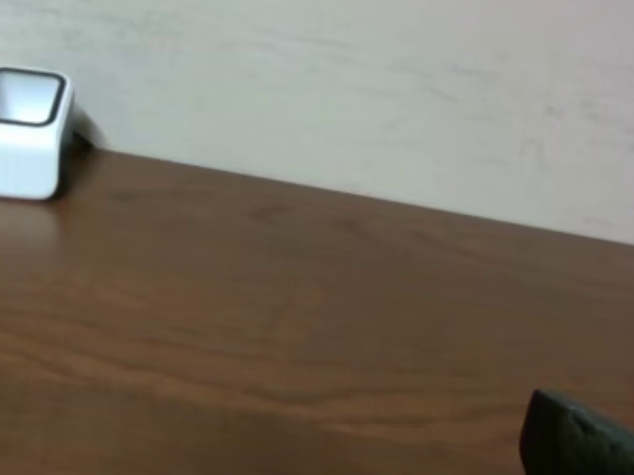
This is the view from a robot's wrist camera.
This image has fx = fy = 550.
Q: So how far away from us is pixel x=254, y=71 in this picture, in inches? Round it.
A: roughly 22 in
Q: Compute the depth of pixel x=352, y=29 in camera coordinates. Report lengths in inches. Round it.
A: roughly 21 in
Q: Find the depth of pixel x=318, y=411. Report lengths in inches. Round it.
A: roughly 13 in
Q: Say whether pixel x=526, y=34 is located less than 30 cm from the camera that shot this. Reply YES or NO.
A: NO
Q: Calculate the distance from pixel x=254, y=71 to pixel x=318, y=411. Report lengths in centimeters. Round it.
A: roughly 36 cm
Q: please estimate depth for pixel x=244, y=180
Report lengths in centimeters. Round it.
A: roughly 59 cm
